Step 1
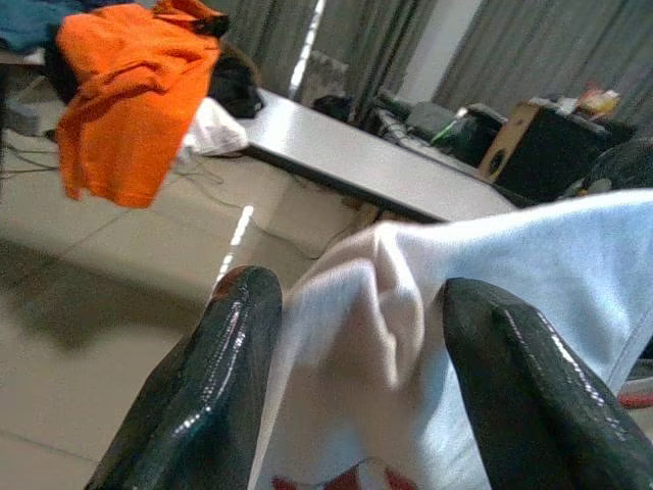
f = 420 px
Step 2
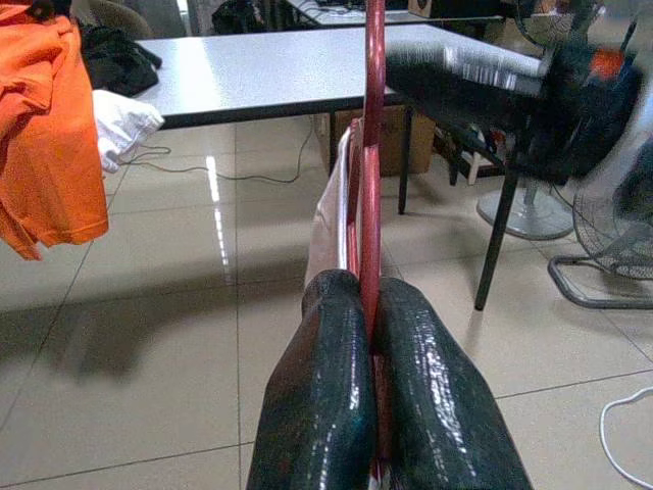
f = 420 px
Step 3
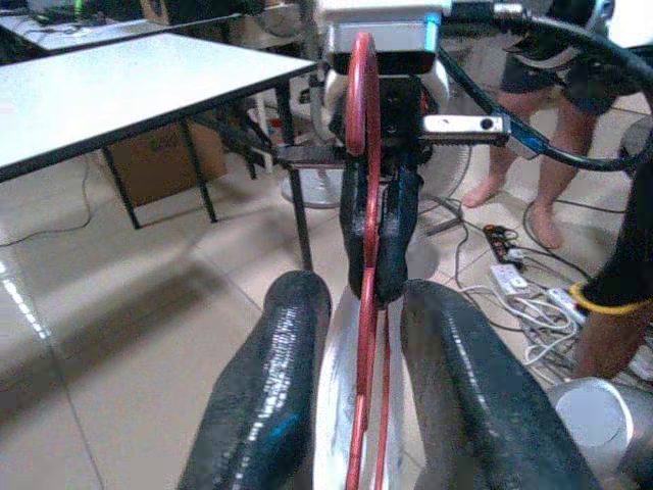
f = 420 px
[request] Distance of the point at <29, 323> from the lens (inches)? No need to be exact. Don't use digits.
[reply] Forty-eight inches.
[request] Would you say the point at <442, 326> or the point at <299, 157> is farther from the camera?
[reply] The point at <299, 157>.
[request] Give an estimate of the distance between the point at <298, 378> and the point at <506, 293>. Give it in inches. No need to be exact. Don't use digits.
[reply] Fifty-one inches.
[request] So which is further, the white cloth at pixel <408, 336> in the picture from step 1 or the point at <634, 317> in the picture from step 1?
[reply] The point at <634, 317> in the picture from step 1.
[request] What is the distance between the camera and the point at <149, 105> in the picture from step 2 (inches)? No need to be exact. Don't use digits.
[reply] Twenty-five inches.
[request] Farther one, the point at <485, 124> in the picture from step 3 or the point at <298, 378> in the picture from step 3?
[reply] The point at <485, 124> in the picture from step 3.
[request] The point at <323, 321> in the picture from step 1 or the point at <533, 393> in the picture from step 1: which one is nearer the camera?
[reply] The point at <533, 393> in the picture from step 1.
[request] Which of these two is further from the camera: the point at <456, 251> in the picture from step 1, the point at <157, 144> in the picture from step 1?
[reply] The point at <157, 144> in the picture from step 1.
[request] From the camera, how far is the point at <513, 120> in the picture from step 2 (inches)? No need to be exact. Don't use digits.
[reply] Seven inches.
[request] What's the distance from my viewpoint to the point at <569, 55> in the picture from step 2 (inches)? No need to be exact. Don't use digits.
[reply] Six inches.
